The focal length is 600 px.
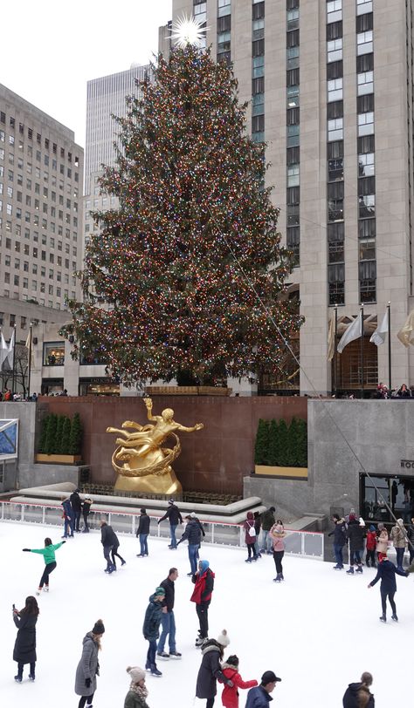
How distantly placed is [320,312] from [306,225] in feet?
23.5

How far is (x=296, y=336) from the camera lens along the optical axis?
4769 cm

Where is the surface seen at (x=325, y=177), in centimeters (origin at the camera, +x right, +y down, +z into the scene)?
(936, -1399, 4747)

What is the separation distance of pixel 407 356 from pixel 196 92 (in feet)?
78.9

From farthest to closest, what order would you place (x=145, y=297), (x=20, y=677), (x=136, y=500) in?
1. (x=145, y=297)
2. (x=136, y=500)
3. (x=20, y=677)

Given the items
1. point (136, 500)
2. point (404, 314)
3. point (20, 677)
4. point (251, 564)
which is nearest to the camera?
point (20, 677)

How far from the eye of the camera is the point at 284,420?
2311cm

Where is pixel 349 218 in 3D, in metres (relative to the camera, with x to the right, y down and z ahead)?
(11.09, -10.55, 46.62)

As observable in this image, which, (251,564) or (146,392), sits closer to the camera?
(251,564)

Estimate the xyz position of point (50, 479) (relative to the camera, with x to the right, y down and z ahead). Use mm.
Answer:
(-7004, 5599, 26812)

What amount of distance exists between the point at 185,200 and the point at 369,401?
1285 cm

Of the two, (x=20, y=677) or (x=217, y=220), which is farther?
(x=217, y=220)

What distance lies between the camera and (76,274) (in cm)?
2900

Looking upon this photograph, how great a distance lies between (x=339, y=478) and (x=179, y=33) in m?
24.3

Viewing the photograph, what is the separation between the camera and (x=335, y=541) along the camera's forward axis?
15227mm

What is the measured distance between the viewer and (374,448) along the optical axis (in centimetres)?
2091

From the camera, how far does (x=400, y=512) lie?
20.6 metres

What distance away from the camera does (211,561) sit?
52.1ft

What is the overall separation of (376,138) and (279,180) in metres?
8.05

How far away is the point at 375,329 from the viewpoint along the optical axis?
4400 cm

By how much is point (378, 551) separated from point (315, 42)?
151 feet

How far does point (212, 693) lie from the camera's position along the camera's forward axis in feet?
23.9
